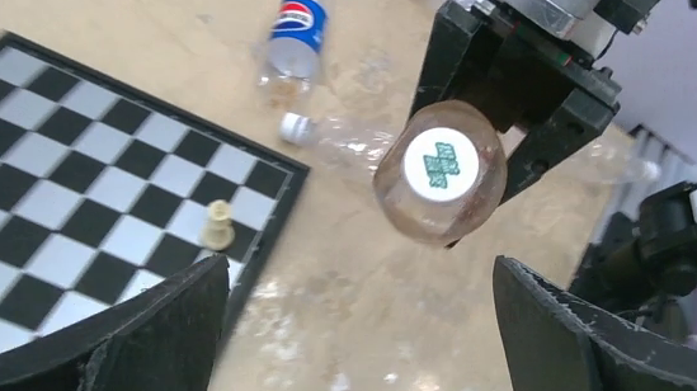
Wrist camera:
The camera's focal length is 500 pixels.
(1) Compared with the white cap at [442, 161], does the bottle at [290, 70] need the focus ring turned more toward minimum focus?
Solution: no
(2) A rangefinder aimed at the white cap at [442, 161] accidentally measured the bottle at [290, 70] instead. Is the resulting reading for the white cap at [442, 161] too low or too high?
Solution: too high
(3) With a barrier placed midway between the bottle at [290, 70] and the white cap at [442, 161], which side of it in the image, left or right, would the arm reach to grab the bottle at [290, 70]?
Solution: left
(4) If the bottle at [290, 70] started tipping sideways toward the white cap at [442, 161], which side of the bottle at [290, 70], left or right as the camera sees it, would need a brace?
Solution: right
